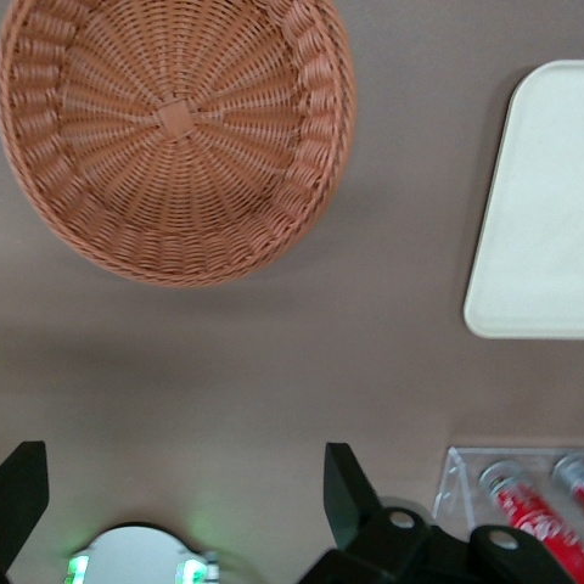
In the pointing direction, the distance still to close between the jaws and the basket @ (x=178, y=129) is 12 in.
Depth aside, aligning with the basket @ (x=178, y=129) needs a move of 1 in to the left and 6 in up.
